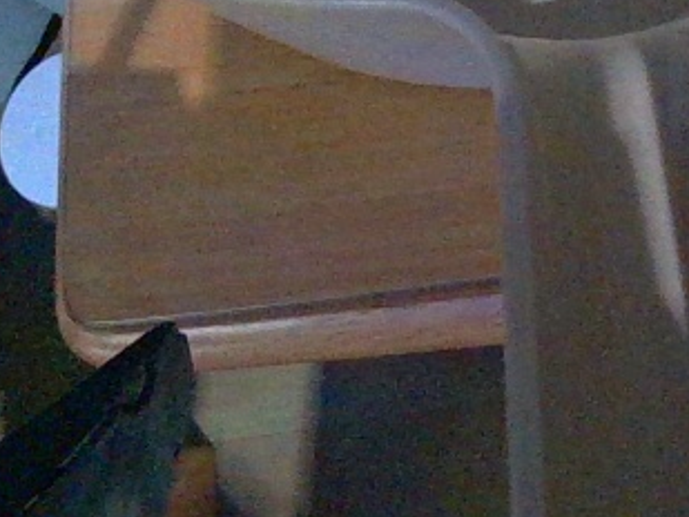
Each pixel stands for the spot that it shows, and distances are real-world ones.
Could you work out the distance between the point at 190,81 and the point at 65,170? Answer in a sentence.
Between the point at 190,81 and the point at 65,170, the distance is 3.5 centimetres.
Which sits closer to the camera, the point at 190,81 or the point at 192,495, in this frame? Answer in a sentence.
Between the point at 192,495 and the point at 190,81, the nearer to the camera turns out to be the point at 190,81.
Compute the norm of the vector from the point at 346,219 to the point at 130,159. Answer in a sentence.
The estimated distance from the point at 130,159 to the point at 346,219 is 5.5 centimetres.
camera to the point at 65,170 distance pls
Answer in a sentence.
The point at 65,170 has a depth from the camera of 21.1 centimetres.
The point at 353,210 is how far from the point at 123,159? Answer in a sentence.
The distance from the point at 123,159 to the point at 353,210 is 5.8 centimetres.
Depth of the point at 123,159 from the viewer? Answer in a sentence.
The estimated depth of the point at 123,159 from the camera is 20.8 centimetres.
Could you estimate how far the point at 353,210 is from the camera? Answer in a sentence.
The point at 353,210 has a depth from the camera of 18.5 centimetres.
